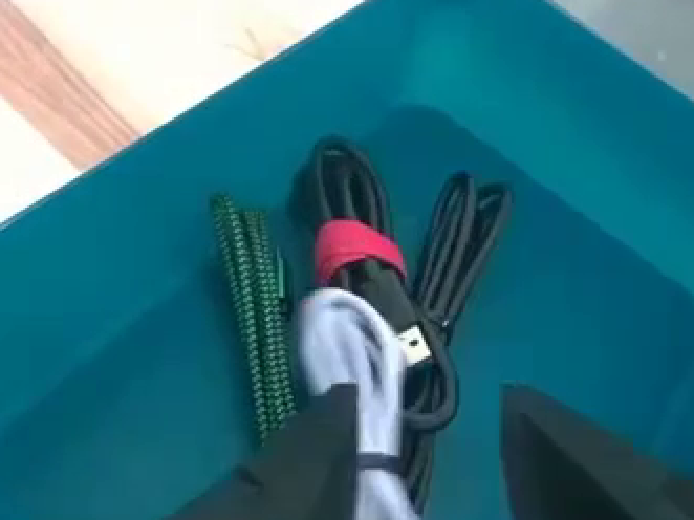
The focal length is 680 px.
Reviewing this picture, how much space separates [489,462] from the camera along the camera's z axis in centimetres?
22.1

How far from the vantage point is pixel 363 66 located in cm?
25.0

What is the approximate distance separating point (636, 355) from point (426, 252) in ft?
0.312

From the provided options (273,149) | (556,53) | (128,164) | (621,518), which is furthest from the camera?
(556,53)

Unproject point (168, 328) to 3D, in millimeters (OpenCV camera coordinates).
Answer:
(-57, 22, 220)

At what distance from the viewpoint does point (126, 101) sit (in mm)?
272

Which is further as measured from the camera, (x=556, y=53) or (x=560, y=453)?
(x=556, y=53)

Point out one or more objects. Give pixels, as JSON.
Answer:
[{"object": "black cables", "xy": [426, 288]}, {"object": "white cable", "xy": [363, 382]}]

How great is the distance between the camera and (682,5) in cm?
225.8

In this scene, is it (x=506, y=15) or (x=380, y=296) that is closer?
(x=380, y=296)

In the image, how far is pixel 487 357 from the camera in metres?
0.245

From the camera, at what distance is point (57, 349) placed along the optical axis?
7.58 inches

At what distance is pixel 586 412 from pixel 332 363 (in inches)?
4.43

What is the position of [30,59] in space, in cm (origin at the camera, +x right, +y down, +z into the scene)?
(-12.4, -7.8, 27.2)

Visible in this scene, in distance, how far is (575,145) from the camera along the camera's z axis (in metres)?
0.284

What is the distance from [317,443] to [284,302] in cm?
12.3

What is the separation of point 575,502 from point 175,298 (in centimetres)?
17.3

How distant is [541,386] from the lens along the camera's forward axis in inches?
9.55
